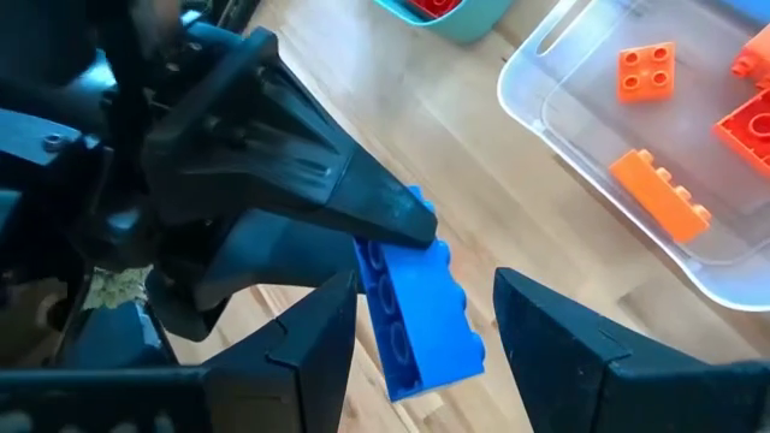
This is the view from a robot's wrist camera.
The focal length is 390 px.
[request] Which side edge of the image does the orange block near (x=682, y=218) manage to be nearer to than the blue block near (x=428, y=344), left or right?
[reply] Right
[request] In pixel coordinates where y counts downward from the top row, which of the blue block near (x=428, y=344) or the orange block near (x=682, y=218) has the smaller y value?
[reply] The orange block
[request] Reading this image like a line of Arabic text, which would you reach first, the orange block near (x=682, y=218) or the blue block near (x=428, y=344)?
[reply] The orange block
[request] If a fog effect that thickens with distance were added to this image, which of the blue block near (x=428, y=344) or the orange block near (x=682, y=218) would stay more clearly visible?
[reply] The blue block
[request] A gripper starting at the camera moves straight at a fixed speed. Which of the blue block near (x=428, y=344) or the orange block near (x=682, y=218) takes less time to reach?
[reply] The blue block
